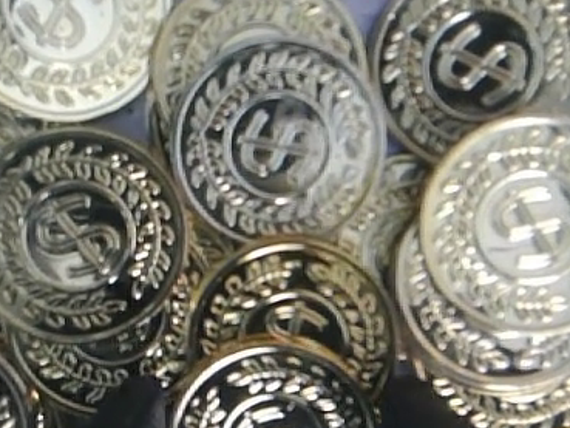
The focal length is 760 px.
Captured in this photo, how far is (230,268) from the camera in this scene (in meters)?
0.123

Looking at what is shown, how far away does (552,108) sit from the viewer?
0.394 feet

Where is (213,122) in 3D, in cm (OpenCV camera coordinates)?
(-1.1, -1.4, 12.1)

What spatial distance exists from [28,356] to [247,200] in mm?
43

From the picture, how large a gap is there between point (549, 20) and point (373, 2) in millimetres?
27

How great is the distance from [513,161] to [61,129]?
71mm

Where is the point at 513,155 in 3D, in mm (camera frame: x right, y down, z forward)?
(35, -9, 119)

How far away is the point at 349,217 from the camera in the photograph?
0.124 m

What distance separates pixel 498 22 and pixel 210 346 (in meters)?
0.068

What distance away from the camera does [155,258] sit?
0.122 meters

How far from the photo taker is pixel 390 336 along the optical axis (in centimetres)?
12.6

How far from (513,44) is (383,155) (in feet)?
0.085

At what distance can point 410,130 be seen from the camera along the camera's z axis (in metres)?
0.125

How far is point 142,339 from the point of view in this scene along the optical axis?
12.3 cm

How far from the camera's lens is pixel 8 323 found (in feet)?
0.394

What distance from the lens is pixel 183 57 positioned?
0.399 feet

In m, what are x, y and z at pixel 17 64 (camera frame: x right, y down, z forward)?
(-0.041, -0.023, 0.116)
